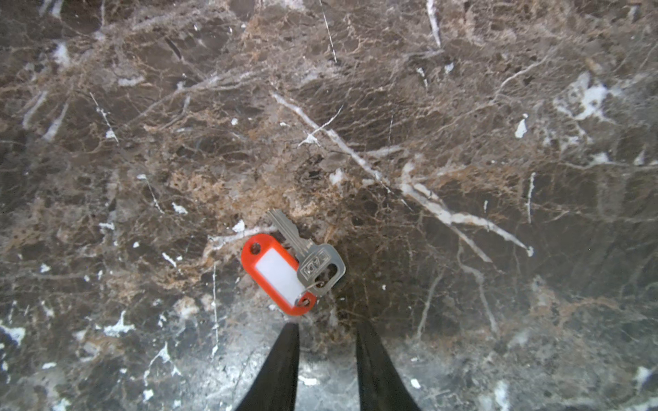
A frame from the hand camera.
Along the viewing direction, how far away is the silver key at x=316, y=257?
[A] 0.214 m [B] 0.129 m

B

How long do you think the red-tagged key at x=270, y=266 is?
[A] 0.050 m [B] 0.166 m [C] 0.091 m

A

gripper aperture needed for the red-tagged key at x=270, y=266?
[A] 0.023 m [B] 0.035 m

A

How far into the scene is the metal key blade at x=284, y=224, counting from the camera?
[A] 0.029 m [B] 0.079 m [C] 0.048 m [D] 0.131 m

D

